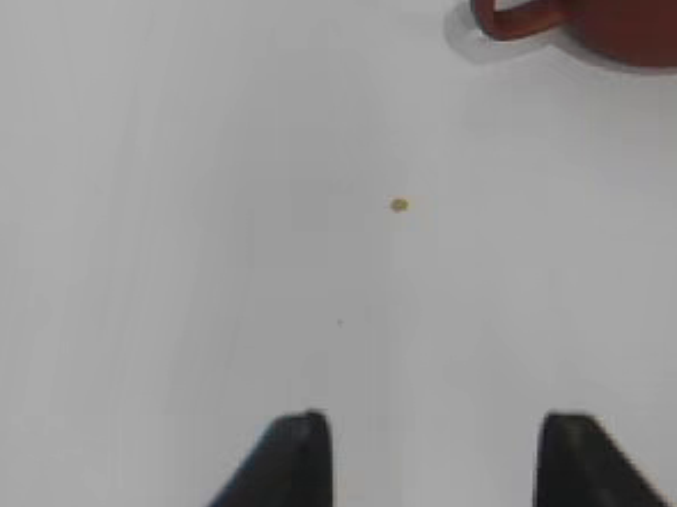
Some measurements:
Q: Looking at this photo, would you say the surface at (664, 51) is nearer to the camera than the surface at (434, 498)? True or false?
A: False
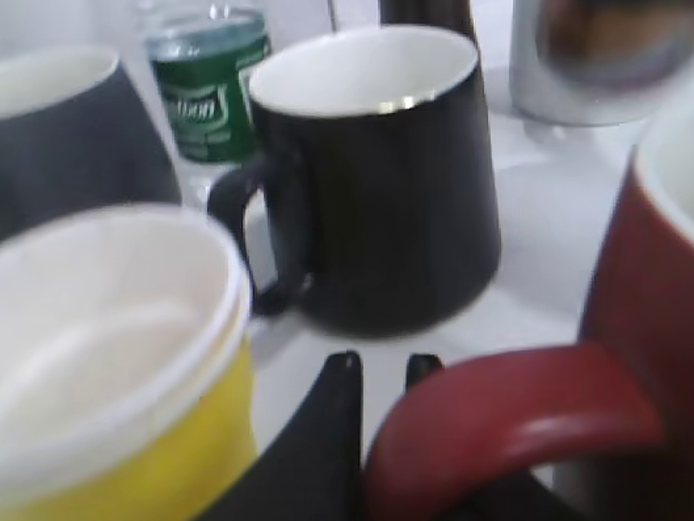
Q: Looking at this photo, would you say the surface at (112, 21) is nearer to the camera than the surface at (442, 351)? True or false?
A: False
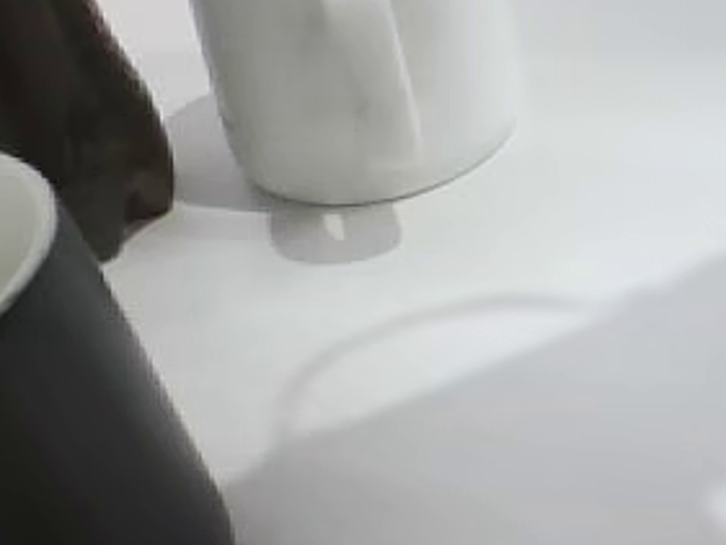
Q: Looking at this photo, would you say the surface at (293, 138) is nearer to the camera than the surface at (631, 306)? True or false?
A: False
